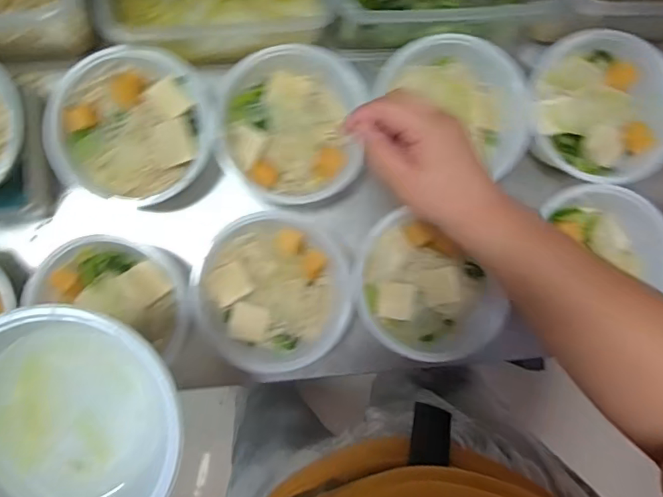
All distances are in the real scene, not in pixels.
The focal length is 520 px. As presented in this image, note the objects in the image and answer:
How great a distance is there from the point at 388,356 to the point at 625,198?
31.1 cm

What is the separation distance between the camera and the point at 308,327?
1.858ft

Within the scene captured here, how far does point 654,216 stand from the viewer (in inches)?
23.77

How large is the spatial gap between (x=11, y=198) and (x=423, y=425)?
0.472m

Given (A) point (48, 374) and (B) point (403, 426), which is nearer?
(A) point (48, 374)

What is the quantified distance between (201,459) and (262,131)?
100.8cm

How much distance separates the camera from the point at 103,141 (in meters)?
0.534

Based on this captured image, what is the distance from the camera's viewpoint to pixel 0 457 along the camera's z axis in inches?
15.57

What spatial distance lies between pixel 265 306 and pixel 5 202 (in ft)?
0.977

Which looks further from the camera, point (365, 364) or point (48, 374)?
point (365, 364)

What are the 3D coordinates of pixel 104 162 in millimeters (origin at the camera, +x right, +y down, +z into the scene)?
(-248, -93, 536)

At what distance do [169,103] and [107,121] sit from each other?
7.3 cm

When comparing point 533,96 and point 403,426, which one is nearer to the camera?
point 403,426

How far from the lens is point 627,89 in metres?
0.618

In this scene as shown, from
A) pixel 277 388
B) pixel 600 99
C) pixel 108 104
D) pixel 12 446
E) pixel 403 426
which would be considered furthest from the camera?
pixel 277 388

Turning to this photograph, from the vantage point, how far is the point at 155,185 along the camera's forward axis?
1.804ft

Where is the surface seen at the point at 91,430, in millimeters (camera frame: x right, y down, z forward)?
(-204, 154, 419)

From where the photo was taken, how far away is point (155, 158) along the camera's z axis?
0.547 m

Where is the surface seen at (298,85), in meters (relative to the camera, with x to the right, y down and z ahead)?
(-0.040, -0.179, 0.567)

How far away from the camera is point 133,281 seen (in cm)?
55.5

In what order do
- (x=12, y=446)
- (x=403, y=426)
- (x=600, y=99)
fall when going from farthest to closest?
(x=600, y=99)
(x=403, y=426)
(x=12, y=446)

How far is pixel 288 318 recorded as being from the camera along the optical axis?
56.6cm
